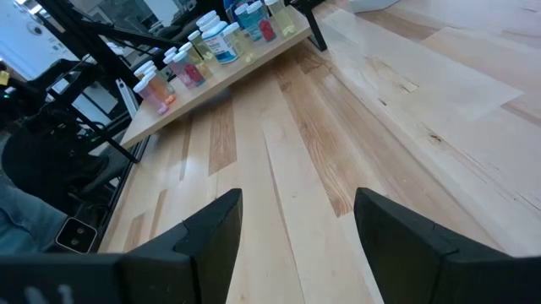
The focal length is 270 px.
How much left-right adjustment before the fingers are lined up with the bottles @ (x=221, y=38)?
A: right by 4.0 inches
B: left by 4.0 inches
B
Please estimate how far the bottles @ (x=221, y=38) lies ahead of the gripper tips along its pointing axis.
A: 16.3 inches
B: 29.0 inches
A
Gripper-frame vertical error to the bottles @ (x=221, y=38)?
A: down by 3.0 inches
B: up by 3.0 inches
B
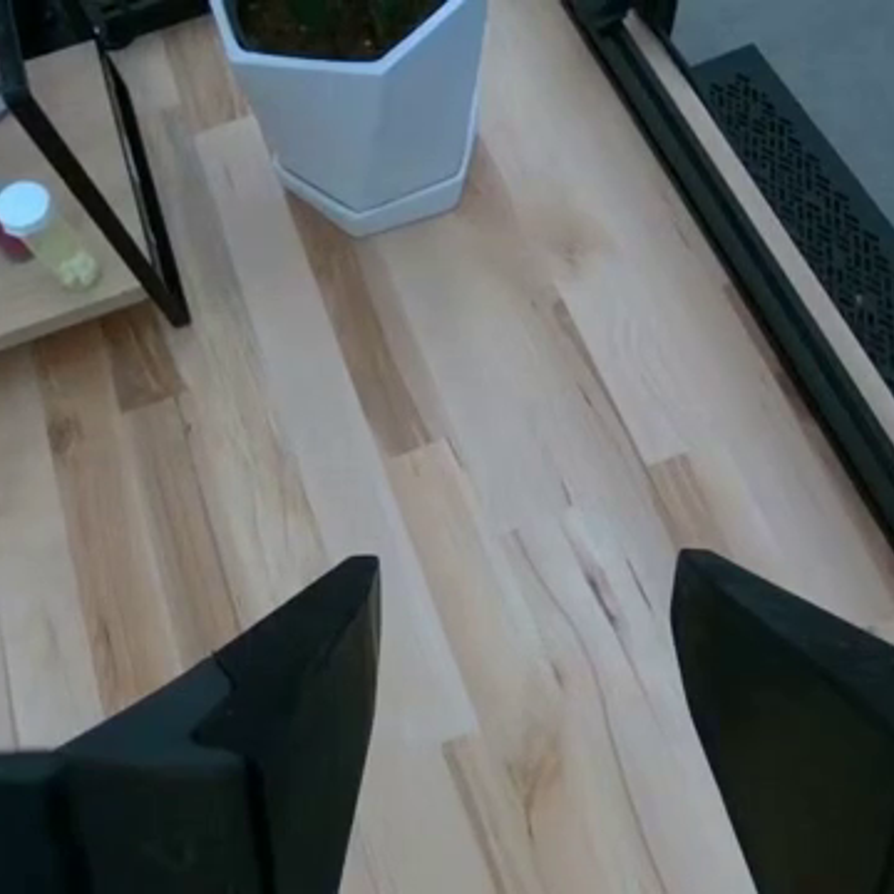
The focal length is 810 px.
How much left-right adjustment before the fingers are lined up with the plant pot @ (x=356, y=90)?
A: right by 2.2 inches
B: left by 2.2 inches
B
Please estimate how far the plant pot lies ahead of the gripper tips along its pointing axis.
A: 17.7 inches
B: 12.4 inches
B
Gripper-frame vertical error to the plant pot?
A: up by 3.3 inches
B: down by 3.3 inches
A
